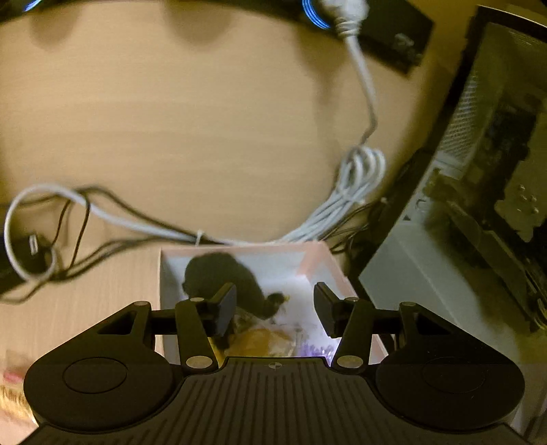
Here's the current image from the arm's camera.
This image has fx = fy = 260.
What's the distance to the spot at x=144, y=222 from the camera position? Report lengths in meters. Around 0.278 m.
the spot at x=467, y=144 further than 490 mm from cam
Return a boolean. False
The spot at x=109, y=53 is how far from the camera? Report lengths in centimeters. Around 15.4 cm.
